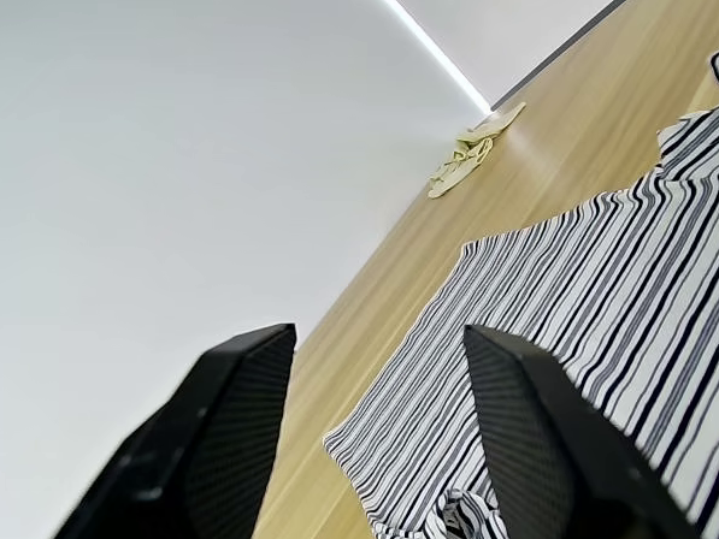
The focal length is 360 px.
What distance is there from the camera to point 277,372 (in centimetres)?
8.9

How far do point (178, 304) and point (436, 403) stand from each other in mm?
560

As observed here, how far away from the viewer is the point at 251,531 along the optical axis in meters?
0.07

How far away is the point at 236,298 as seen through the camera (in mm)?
721

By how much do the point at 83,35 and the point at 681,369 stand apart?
0.95m

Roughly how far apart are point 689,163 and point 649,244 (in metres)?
0.07

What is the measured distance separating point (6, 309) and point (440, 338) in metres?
0.70

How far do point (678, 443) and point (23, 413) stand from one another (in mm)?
824

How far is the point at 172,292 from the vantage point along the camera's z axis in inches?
27.00

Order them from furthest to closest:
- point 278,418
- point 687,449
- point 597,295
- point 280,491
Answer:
point 280,491 > point 597,295 > point 687,449 > point 278,418

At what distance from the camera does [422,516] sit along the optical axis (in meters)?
0.22

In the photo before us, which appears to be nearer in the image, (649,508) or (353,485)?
(649,508)

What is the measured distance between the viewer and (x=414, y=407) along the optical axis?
31.5 cm

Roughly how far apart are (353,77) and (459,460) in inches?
33.48

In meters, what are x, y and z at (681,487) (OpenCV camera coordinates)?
(0.121, 0.082, 0.127)

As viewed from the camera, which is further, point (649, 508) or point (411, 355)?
point (411, 355)

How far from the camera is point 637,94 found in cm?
38.1

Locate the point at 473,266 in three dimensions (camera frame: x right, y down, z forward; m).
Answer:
(0.130, -0.003, 0.409)

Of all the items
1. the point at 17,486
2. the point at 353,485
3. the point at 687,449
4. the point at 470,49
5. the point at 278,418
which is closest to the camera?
the point at 278,418

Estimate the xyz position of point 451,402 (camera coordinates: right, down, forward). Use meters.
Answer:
(0.073, 0.106, 0.283)

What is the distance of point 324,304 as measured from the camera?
778 mm

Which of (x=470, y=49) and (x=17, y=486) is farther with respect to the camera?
(x=470, y=49)

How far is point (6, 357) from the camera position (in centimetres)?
59.3
